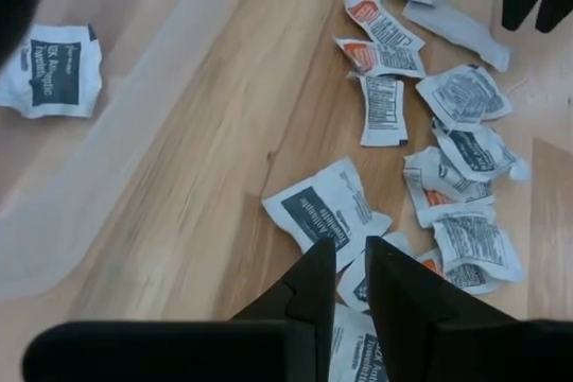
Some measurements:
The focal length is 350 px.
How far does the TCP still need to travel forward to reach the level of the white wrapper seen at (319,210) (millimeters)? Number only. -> 66
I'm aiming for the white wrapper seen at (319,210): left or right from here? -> left
